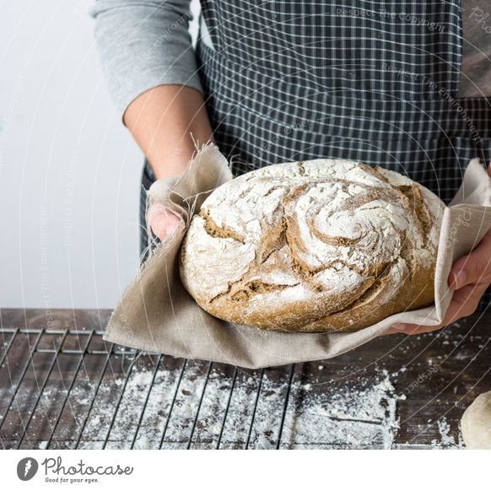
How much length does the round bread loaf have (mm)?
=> The longest side of the round bread loaf is approximately 259 mm.
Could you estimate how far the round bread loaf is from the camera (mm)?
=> The depth of the round bread loaf is 1034 mm.
